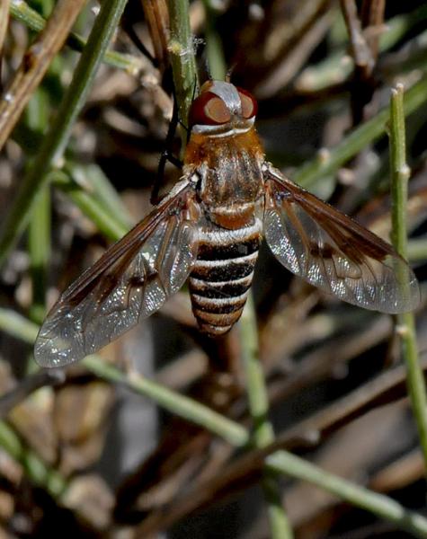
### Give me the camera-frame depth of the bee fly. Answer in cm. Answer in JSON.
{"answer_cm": 7.8}

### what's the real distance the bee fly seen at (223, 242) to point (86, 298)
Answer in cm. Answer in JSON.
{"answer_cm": 0.9}

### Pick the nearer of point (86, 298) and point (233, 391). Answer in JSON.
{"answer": "point (86, 298)"}

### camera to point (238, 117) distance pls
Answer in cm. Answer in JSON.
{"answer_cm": 7.7}

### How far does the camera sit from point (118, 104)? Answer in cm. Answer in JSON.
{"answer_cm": 9.1}

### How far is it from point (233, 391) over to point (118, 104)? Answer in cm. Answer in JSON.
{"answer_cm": 1.8}

